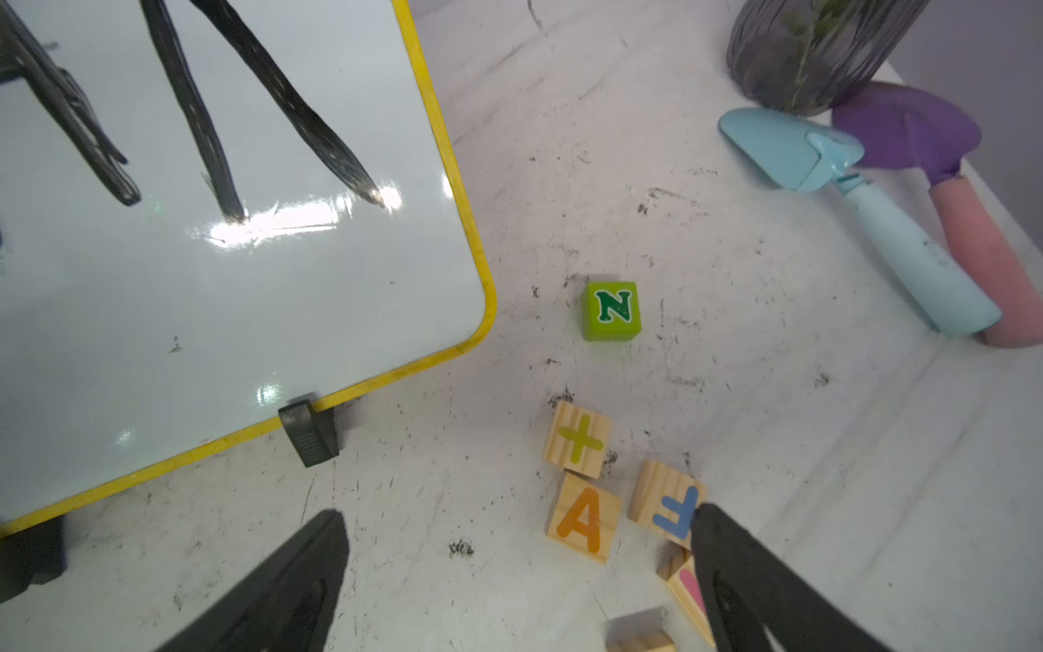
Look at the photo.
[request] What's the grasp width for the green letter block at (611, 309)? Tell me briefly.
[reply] Looks like 3.2 centimetres.
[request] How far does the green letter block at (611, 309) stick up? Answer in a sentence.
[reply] I'd say 2.0 centimetres.
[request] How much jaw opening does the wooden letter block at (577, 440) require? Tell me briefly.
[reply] Probably around 3.0 centimetres.
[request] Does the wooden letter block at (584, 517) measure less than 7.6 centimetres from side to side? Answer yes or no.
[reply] Yes.
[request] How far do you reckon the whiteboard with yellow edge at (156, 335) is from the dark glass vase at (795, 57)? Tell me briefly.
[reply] About 42.8 centimetres apart.
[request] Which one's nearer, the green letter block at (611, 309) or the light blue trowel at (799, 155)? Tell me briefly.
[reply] The green letter block, I think.
